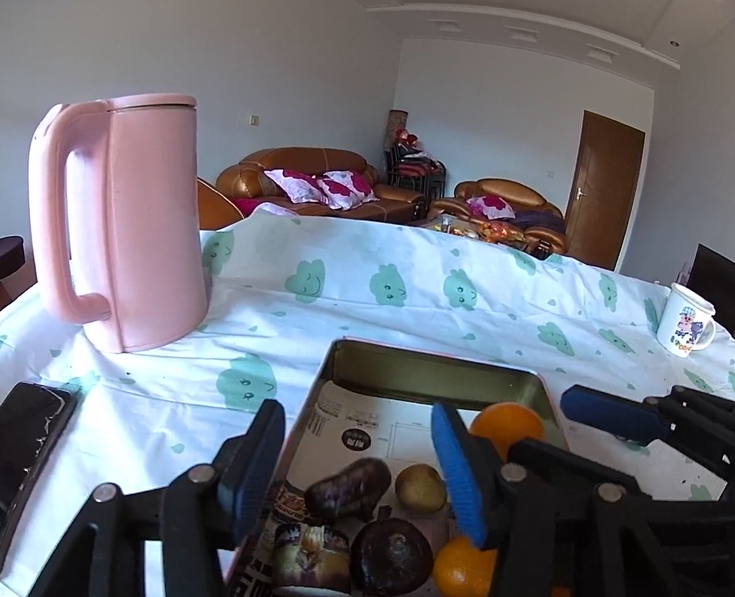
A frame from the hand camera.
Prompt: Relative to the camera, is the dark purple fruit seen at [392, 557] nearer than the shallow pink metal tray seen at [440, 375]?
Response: yes

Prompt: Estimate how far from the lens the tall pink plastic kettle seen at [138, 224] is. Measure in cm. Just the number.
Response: 21.8

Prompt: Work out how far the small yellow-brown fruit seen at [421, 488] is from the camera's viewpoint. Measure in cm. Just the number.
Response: 15.1

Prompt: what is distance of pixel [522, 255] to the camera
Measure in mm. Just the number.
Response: 460

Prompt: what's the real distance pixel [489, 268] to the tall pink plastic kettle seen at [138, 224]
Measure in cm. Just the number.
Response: 40.5

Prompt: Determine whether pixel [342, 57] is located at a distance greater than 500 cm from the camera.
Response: no

